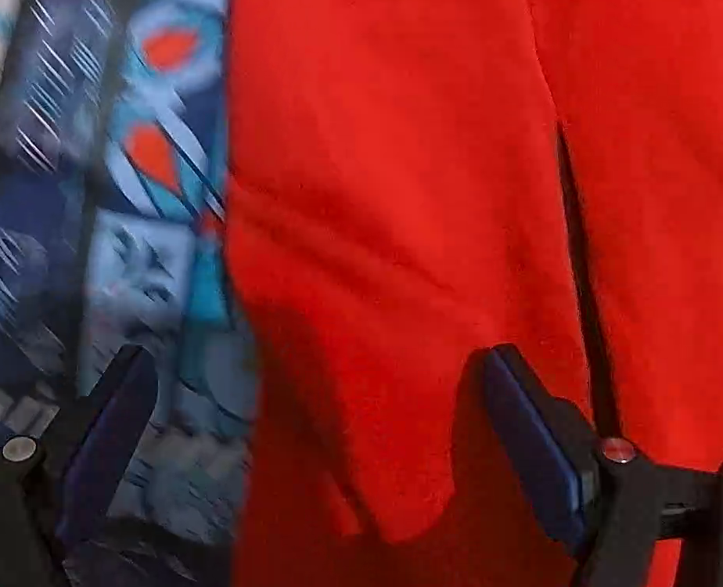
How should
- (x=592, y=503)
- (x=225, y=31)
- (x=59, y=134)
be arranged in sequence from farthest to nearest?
(x=225, y=31) > (x=59, y=134) > (x=592, y=503)

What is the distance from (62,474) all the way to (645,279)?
0.465 ft

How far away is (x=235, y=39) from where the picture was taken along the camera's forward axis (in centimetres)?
11.6

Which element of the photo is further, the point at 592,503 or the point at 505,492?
the point at 505,492

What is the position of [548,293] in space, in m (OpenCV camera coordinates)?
(0.047, 0.001, 0.116)

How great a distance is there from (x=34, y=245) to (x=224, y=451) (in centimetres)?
7.0

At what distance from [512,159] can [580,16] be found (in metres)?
0.067

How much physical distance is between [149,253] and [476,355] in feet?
0.271

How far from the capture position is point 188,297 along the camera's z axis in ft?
0.374

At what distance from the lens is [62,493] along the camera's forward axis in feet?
0.196

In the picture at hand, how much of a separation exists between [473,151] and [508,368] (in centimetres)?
5.8

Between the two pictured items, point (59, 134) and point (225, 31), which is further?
point (225, 31)

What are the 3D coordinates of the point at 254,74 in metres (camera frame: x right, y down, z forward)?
(-0.028, -0.058, 0.116)

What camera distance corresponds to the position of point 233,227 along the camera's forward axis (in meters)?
0.118

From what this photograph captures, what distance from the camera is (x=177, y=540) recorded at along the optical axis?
0.362ft

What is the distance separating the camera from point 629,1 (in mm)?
133

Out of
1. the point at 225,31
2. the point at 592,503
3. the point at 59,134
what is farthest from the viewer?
the point at 225,31

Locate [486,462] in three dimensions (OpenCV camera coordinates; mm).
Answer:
(30, 41, 109)

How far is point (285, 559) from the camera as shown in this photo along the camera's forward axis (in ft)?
0.369

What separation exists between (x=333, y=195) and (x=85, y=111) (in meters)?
0.066

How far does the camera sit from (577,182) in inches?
4.94

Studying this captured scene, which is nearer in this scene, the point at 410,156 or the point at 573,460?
the point at 573,460

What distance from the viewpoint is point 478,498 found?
0.108 metres
